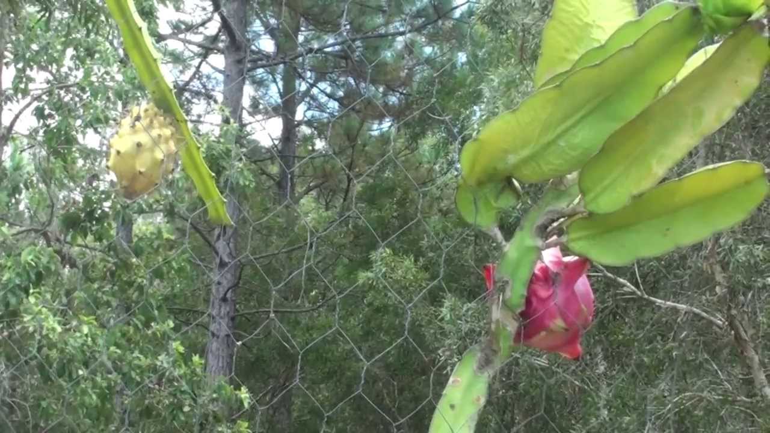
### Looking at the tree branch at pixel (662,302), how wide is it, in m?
0.010 m

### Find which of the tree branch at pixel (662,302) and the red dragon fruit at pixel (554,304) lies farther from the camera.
the tree branch

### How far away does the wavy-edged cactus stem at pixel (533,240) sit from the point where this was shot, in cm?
103.6 cm

